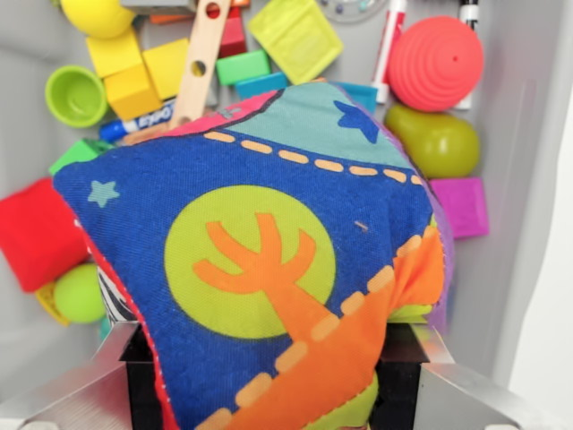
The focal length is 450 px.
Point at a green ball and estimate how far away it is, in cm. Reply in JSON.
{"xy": [78, 300], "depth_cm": 46.2}
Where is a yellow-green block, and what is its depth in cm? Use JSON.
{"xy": [291, 29], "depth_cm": 38.1}
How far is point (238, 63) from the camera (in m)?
0.41
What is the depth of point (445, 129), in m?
0.42
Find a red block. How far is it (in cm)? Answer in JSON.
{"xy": [42, 244], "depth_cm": 41.8}
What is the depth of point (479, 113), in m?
0.45
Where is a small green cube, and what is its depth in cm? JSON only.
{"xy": [249, 64], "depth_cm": 41.1}
